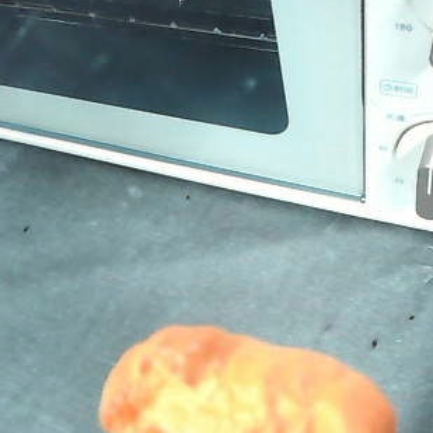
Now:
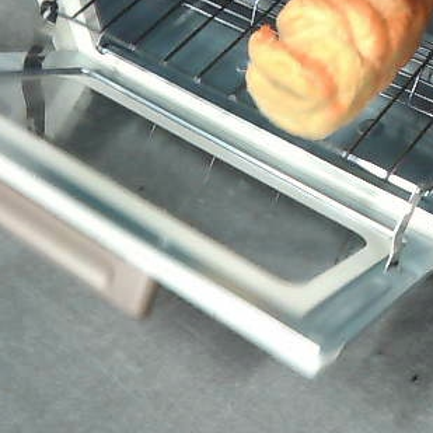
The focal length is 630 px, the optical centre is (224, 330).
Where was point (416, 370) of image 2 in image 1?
[374, 334]
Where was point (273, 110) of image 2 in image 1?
moved
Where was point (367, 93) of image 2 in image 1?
moved
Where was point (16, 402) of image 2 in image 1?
out of view
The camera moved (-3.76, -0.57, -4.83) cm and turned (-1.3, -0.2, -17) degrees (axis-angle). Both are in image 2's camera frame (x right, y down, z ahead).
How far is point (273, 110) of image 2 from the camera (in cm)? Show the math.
In image 1: it moved, so can't triangulate
Depth by eye ≈ 29.8 cm
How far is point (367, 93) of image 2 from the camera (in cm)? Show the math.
In image 1: it moved, so can't triangulate
Depth by eye ≈ 29.7 cm
